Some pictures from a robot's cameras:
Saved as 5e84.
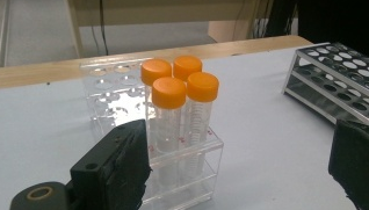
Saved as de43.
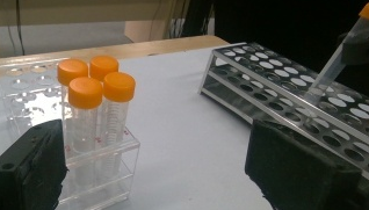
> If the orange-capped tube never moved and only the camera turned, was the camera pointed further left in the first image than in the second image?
yes
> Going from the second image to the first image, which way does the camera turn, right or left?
left
